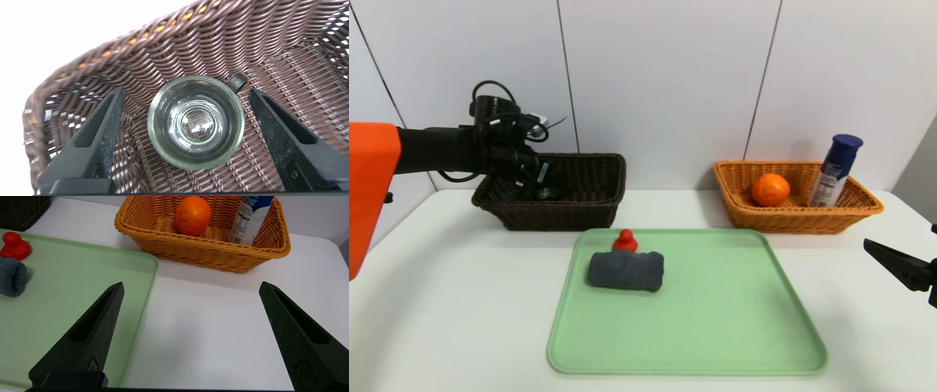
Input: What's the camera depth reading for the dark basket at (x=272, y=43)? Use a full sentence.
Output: The dark basket at (x=272, y=43) sits 6.9 in from the camera.
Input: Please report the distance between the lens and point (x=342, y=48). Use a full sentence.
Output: In camera coordinates, point (x=342, y=48) has a depth of 6.6 in.
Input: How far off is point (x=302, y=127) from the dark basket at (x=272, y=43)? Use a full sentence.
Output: Measured in 3D, the distance from the dark basket at (x=272, y=43) to point (x=302, y=127) is 4.6 in.
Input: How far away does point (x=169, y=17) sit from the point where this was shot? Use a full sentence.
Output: From the lens, point (x=169, y=17) is about 4.5 in away.
